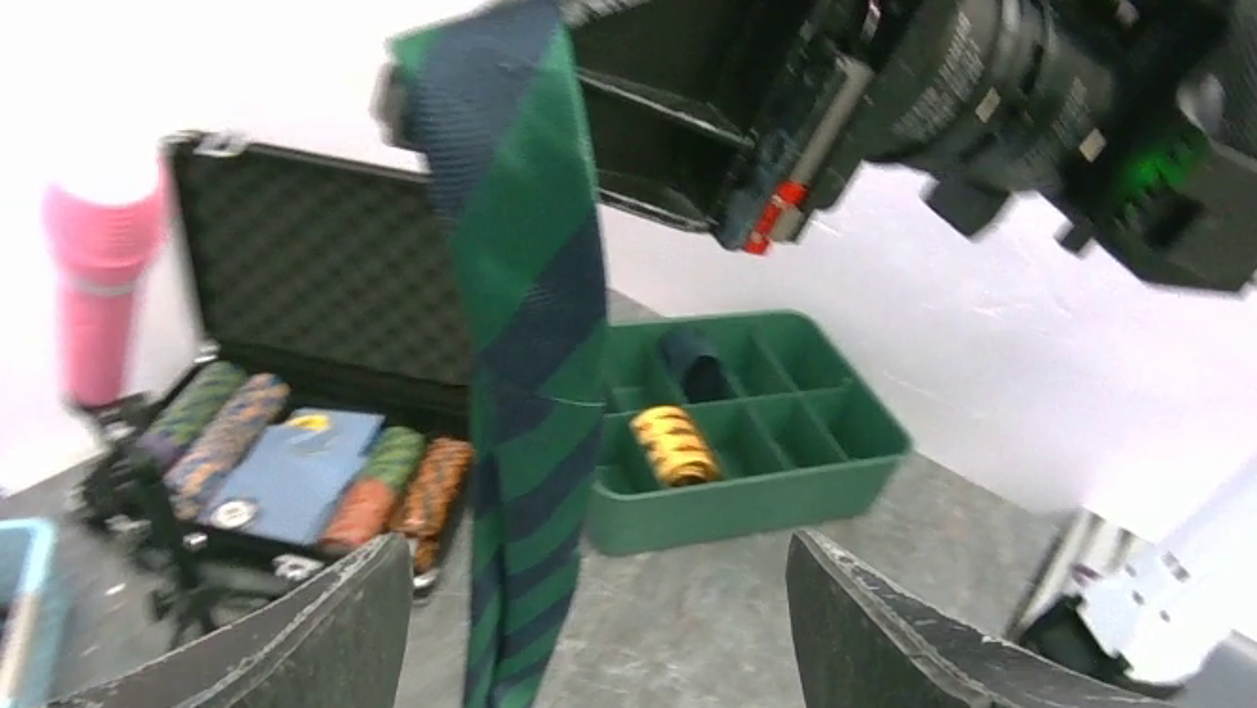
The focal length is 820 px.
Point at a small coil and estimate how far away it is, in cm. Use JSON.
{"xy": [670, 438], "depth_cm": 70.4}
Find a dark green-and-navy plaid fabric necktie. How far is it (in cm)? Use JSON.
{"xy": [499, 133], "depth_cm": 16.1}
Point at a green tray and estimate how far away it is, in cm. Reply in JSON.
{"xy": [810, 444], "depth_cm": 77.9}
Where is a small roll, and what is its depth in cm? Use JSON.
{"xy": [253, 406], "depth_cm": 73.0}
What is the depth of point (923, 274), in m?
0.809
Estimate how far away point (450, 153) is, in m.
0.161
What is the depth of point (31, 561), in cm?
53.5
